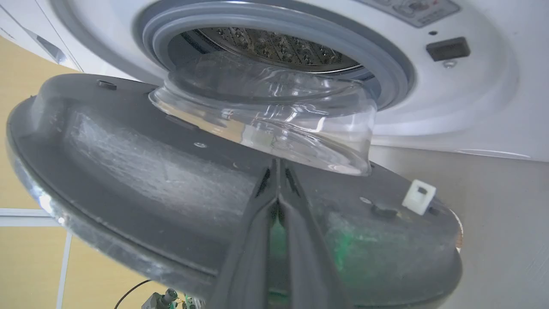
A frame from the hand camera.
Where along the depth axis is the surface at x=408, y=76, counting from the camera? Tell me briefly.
The camera is 18.6 centimeters from the surface at x=408, y=76.
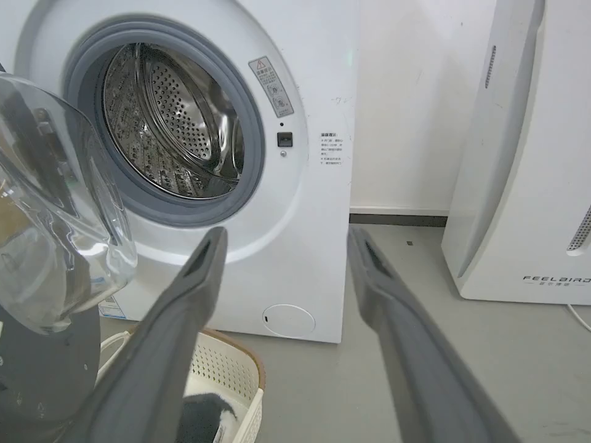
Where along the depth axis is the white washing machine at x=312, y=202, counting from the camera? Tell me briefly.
The camera is 47.2 centimeters from the white washing machine at x=312, y=202.
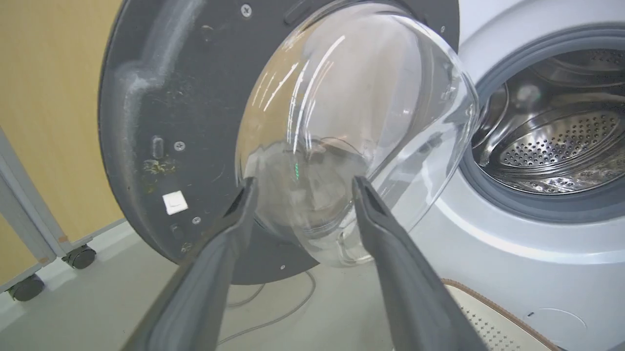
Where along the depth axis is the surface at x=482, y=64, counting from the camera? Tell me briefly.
The camera is 39.7 centimeters from the surface at x=482, y=64.
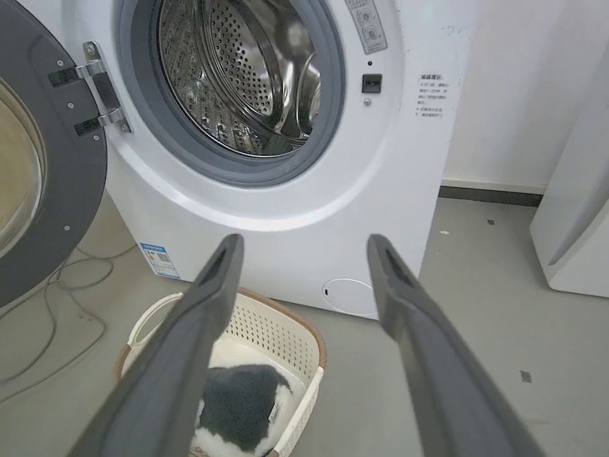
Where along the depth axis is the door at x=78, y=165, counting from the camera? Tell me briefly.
The camera is 46.8 centimeters from the door at x=78, y=165.
